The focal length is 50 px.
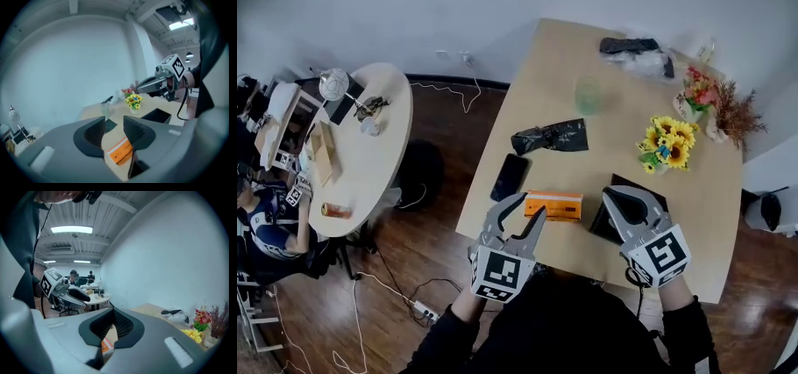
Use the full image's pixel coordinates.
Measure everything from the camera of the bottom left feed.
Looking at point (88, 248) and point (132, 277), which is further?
point (88, 248)

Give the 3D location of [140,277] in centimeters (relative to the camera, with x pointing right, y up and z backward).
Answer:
(50.1, 8.0, -95.6)

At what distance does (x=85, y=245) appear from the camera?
245.7 centimetres

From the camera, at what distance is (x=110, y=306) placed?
6.907ft

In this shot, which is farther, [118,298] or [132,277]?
[118,298]

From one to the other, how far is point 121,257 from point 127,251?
273mm

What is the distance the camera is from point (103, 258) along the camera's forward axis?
3356mm

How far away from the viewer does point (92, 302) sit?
2.612 ft

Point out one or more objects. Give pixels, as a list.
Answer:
- ceiling (107, 216)

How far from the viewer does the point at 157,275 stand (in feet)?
2.16

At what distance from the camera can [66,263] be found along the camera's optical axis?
3.38 metres

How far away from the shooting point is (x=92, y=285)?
246.8 centimetres

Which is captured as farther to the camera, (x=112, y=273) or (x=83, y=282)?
(x=83, y=282)

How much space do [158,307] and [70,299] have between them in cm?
90.6

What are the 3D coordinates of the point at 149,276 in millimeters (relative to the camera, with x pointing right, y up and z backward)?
(582, 80, -780)

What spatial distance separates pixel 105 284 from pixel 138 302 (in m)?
2.33

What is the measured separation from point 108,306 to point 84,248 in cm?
341.3

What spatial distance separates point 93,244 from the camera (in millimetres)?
2460
